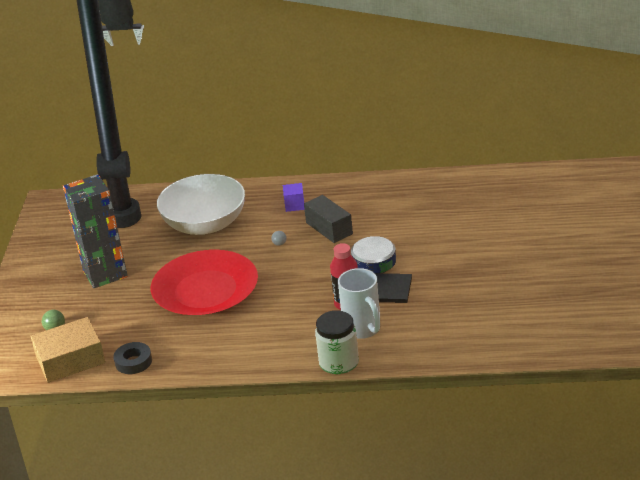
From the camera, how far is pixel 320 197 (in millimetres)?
2788

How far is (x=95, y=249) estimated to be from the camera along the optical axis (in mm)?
2646

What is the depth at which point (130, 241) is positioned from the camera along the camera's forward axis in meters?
2.811

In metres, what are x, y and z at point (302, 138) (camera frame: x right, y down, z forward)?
(-0.061, -0.351, 4.816)

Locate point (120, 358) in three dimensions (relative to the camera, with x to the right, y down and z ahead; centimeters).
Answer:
(-35.5, 21.1, 247.9)

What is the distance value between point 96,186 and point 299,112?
2.406 m

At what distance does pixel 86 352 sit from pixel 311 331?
15.90 inches

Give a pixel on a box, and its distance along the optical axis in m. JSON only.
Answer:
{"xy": [95, 230], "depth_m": 2.625}

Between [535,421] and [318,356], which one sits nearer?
[318,356]

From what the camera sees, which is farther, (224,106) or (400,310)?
(224,106)

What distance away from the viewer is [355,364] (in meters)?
2.418

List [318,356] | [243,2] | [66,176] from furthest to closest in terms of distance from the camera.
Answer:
[243,2] > [66,176] > [318,356]

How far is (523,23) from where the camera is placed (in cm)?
524.3

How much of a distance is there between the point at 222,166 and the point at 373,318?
2311mm

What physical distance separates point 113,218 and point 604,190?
3.217 ft

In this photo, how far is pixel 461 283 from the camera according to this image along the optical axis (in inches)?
102.24

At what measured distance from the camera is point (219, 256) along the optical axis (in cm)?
271.0

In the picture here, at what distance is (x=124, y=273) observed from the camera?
2.703m
